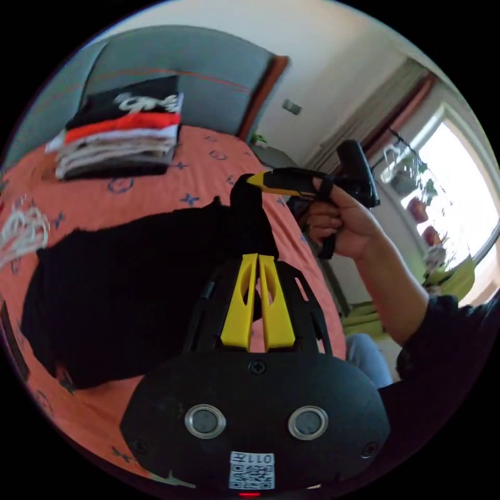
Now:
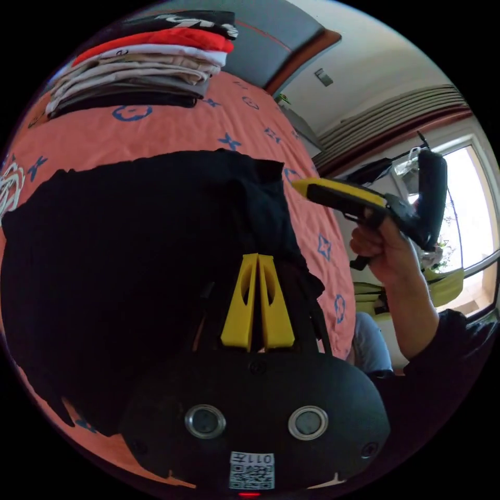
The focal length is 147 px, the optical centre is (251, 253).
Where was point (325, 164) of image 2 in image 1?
hidden
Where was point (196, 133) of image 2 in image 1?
[163, 198]
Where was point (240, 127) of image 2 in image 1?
[201, 183]
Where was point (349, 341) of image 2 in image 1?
hidden
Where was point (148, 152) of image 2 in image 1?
[132, 217]
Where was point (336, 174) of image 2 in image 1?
hidden
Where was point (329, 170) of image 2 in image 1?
hidden
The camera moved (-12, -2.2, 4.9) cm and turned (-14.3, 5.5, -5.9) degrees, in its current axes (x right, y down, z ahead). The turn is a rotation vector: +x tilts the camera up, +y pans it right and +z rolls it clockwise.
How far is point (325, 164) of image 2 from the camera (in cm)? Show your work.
In image 1: hidden, so can't triangulate
Depth by eye ≈ 108.5 cm
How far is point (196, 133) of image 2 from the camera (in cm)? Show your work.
In image 1: (163, 198)
Lens distortion: too large to triangulate
Depth by eye ≈ 17.7 cm
